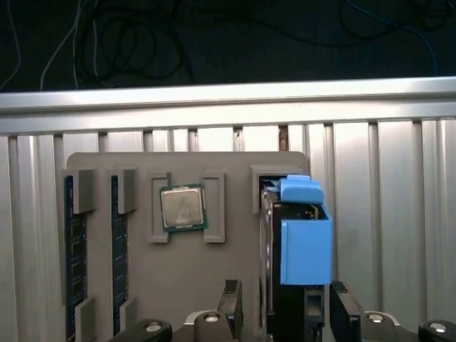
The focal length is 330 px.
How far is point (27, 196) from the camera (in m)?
0.29
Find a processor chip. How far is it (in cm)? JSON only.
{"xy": [183, 200], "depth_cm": 26.9}
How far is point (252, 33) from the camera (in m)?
1.12
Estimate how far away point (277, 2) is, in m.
1.12
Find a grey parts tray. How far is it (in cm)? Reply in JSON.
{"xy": [178, 271], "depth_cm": 28.2}
